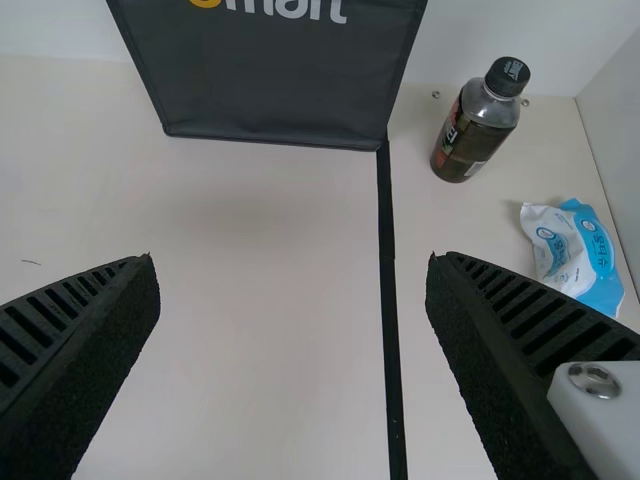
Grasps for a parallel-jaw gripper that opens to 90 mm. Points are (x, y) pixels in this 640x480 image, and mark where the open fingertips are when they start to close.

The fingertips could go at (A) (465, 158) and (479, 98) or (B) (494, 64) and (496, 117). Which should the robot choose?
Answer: B

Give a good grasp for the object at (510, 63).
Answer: [[465, 71], [533, 104]]

